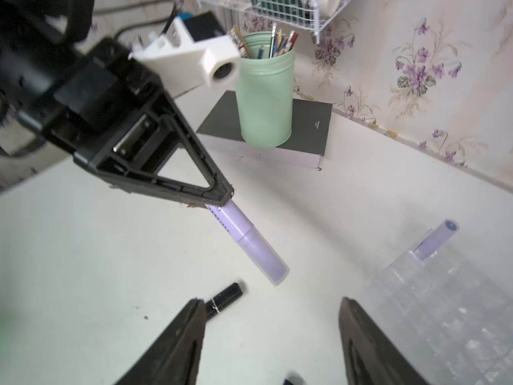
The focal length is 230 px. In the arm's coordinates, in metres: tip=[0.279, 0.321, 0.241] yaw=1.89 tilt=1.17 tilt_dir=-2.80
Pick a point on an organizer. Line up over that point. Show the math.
Organizer: at (459, 307)
Where the gripper would land: (278, 362)
Offset right in the picture ≈ 0.247 m
Offset up in the picture ≈ 0.058 m
Picture right, in the arm's axes = (cos(yaw), sin(yaw)) = (cos(1.89), sin(1.89)) = (-0.314, 0.949)
Picture up, in the arm's axes = (-sin(yaw), cos(yaw)) = (-0.949, -0.314)
Move = offset right × picture right + offset up × picture up = 0.247 × (-0.314, 0.949) + 0.058 × (-0.949, -0.314) = (-0.133, 0.216) m
New position = tip + move = (0.279, 0.321) + (-0.133, 0.216) = (0.146, 0.537) m
Length of the move = √((-0.133)² + 0.216²) = 0.254 m
Lined up before the move (within 0.02 m)? 0.254 ≥ 0.02, so no
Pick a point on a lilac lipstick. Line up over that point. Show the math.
Lilac lipstick: at (250, 243)
Where the gripper would land: (278, 362)
Offset right in the picture ≈ -0.016 m
Offset up in the picture ≈ 0.048 m
Picture right, in the arm's axes = (cos(yaw), sin(yaw)) = (cos(1.89), sin(1.89)) = (-0.314, 0.949)
Picture up, in the arm's axes = (-sin(yaw), cos(yaw)) = (-0.949, -0.314)
Move = offset right × picture right + offset up × picture up = -0.016 × (-0.314, 0.949) + 0.048 × (-0.949, -0.314) = (-0.041, -0.030) m
New position = tip + move = (0.279, 0.321) + (-0.041, -0.030) = (0.238, 0.291) m
Length of the move = √((-0.041)² + (-0.030)²) = 0.051 m
Lined up before the move (within 0.02 m)? 0.051 ≥ 0.02, so no
